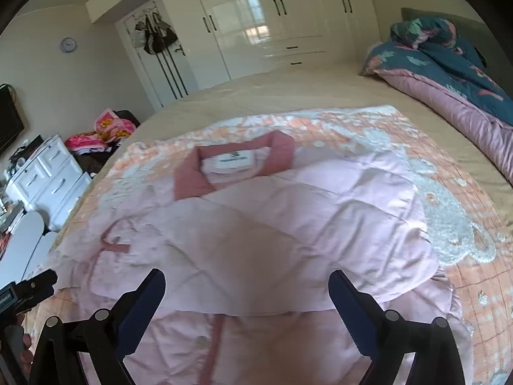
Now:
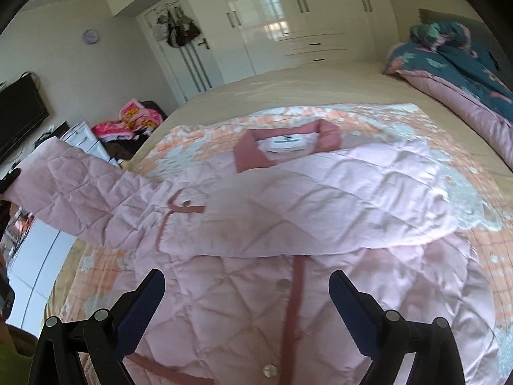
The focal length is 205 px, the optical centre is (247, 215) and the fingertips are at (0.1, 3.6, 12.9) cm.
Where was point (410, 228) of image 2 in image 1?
[365, 285]
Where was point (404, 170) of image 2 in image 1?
[367, 198]
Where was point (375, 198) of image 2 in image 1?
[320, 241]
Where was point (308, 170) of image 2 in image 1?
[240, 201]
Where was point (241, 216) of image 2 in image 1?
[160, 261]
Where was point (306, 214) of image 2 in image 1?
[225, 264]
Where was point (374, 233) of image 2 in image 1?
[310, 294]
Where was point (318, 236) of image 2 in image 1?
[234, 294]
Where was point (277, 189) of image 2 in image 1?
[199, 229]
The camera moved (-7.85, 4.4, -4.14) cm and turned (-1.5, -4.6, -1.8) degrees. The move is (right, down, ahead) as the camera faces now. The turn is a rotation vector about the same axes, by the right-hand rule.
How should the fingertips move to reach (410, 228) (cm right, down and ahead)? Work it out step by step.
Same point in image 1: (365, 285)
Lens distortion: too large to triangulate
Depth ≈ 18.2 cm
Right of the camera ≈ 19.0 cm
Down from the camera ≈ 1.5 cm
Offset = (right, down, depth) − fingertips = (19.0, 1.5, 18.2) − (0.1, 3.6, 12.9) = (18.9, -2.1, 5.3) cm
If I closed now, would that point be between the fingertips? no
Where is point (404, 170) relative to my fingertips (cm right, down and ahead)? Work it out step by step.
Same point in image 1: (367, 198)
Lens distortion: too large to triangulate
Depth ≈ 22.3 cm
Right of the camera ≈ 22.3 cm
Down from the camera ≈ -6.3 cm
Offset = (right, down, depth) − fingertips = (22.3, -6.3, 22.3) − (0.1, 3.6, 12.9) = (22.2, -9.9, 9.4) cm
If I closed now, would that point be between the fingertips? no
